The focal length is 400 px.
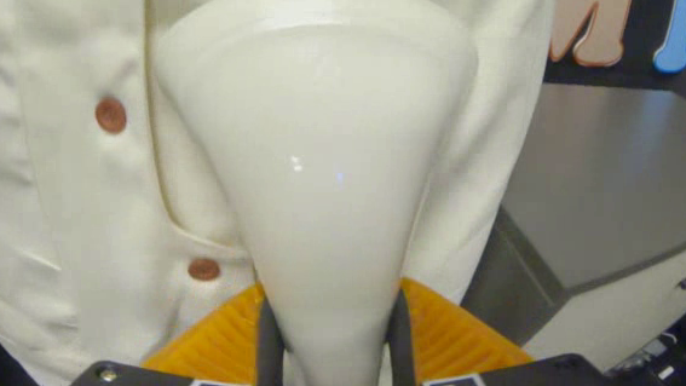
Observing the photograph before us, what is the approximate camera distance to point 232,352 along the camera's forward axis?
0.10 m

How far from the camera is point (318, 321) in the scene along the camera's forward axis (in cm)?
12.0

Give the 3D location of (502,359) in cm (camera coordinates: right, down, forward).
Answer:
(4.1, 5.3, 9.0)

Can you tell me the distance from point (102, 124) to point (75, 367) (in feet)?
0.69

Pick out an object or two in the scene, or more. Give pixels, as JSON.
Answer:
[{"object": "garment steamer", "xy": [318, 154]}]

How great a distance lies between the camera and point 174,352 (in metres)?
0.10

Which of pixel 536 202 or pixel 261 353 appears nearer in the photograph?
pixel 261 353

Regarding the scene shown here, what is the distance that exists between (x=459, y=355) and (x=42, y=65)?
0.691ft

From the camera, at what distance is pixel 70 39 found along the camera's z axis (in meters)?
0.14

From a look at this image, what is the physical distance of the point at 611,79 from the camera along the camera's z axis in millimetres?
628

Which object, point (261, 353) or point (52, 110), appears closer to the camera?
point (261, 353)

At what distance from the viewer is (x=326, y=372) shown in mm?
121

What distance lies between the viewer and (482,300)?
249 mm

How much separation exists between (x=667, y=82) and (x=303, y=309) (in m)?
0.98

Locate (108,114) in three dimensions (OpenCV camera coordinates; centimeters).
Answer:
(-10.8, -3.7, 15.6)

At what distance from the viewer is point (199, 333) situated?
10.8 centimetres

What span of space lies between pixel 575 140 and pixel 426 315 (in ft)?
0.89

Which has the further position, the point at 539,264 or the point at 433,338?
the point at 539,264
